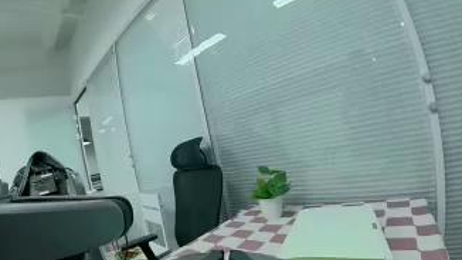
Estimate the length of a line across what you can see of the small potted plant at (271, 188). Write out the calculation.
Real span: about 19.9 cm
Edges: (266, 216), (275, 170)
Span in pixels = sqrt((275 - 266)^2 + (216 - 170)^2) = 47 px
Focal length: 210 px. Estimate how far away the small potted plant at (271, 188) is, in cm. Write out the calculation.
Distance from the camera = focal length * real span / span in pixels = 210 * 19.9 / 47 = 88.9 cm
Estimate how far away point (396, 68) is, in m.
0.671
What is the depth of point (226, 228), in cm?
89.1
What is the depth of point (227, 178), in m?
1.272
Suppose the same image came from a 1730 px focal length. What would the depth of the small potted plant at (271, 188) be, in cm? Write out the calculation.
Distance from the camera = focal length * real span / span in pixels = 1730 * 19.9 / 47 = 732.5 cm
